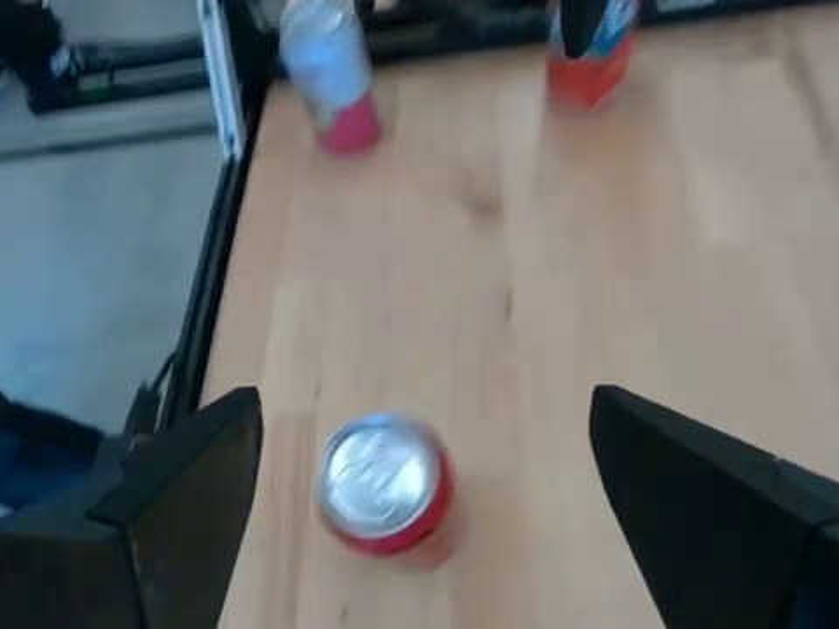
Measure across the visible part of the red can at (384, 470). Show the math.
Physical span ≈ 6.1 cm
Endpoints: (384, 416), (384, 554)
Apparent span = 554 − 416 = 138 px
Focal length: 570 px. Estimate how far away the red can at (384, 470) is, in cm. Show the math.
Distance from the camera = focal length × physical span ÷ apparent span = 570 × 6.1 ÷ 138 = 25.2 cm
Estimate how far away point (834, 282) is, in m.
0.375
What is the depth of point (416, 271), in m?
0.448
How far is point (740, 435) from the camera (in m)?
0.342
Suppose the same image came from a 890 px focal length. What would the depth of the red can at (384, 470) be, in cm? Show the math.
Distance from the camera = focal length × physical span ÷ apparent span = 890 × 6.1 ÷ 138 = 39.3 cm
